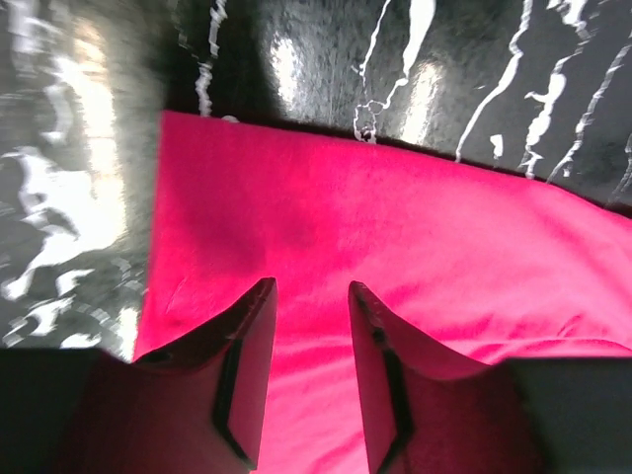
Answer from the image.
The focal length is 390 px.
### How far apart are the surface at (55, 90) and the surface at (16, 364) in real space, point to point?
0.102 m

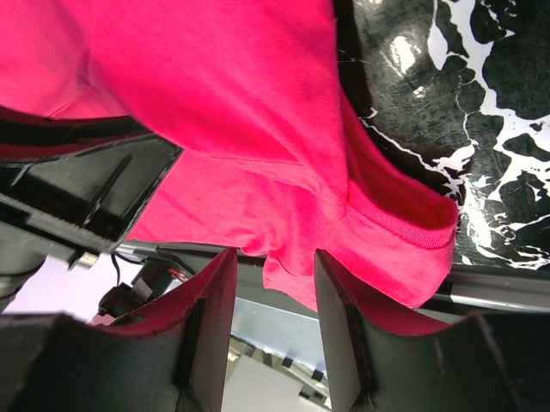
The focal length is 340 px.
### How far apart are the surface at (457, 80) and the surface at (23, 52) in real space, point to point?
0.297 m

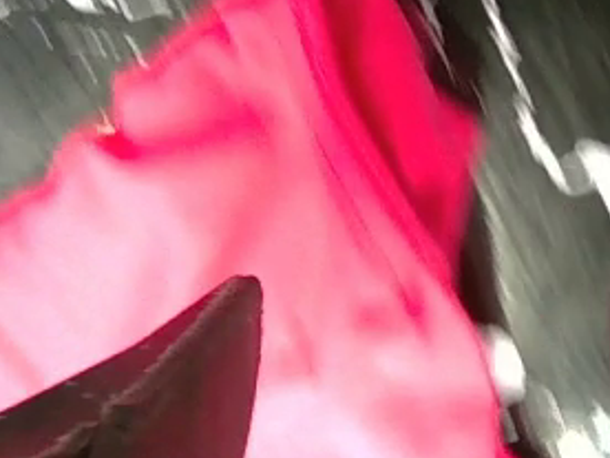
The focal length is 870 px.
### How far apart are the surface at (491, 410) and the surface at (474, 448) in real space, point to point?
0.013 m

